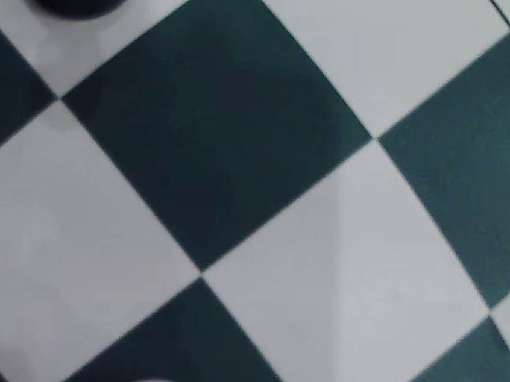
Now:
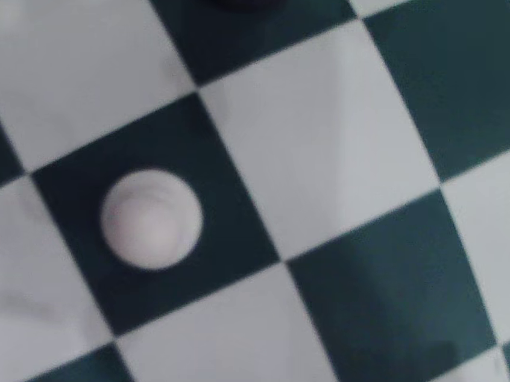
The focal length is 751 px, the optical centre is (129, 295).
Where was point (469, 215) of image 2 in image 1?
[249, 297]
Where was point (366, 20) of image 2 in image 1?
[64, 94]
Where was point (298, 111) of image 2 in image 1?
[3, 230]
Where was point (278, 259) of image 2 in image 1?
out of view
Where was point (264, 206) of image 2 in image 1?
out of view
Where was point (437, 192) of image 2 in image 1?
[198, 281]
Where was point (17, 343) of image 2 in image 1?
out of view
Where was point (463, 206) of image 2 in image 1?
[238, 289]
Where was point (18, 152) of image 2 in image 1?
out of view
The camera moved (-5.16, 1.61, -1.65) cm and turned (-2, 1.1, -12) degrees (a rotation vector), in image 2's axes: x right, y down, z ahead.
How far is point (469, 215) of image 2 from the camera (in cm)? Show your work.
In image 1: (249, 297)
Lens distortion: too large to triangulate
Estimated depth: about 13.5 cm
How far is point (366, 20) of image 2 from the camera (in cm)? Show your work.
In image 1: (64, 94)
Lens distortion: too large to triangulate
Estimated depth: about 13.0 cm
